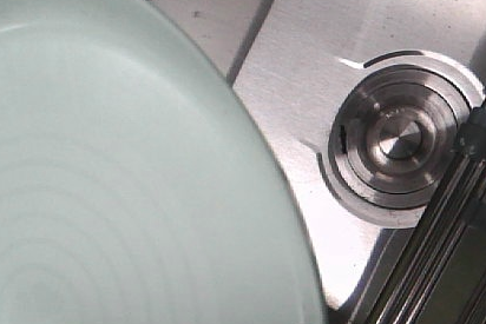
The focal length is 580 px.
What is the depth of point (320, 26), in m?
0.50
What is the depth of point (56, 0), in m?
0.14
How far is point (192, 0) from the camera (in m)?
0.54
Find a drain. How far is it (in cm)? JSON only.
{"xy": [388, 157], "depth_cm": 47.8}
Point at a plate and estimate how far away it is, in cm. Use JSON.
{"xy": [133, 270], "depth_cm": 14.7}
